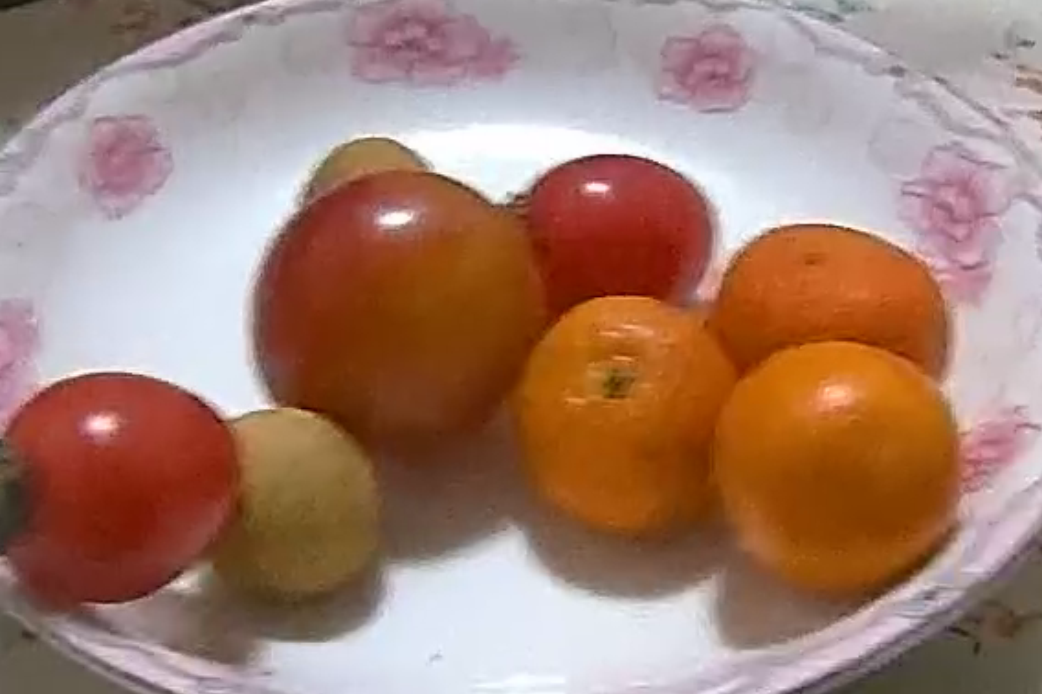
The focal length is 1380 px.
Put a dot at the midpoint of the small red tomato at <107, 483> and the large tomato at <402, 292>: is the small red tomato at <107, 483> to the dot's right or left?

Left.

Which side should I shove the plate at <118, 235> from, left or right, so it slides out of the frame across the closer side edge?

Right.

To hide the small red tomato at <107, 483>, which half of the photo should you cover, the left or right?

Left.

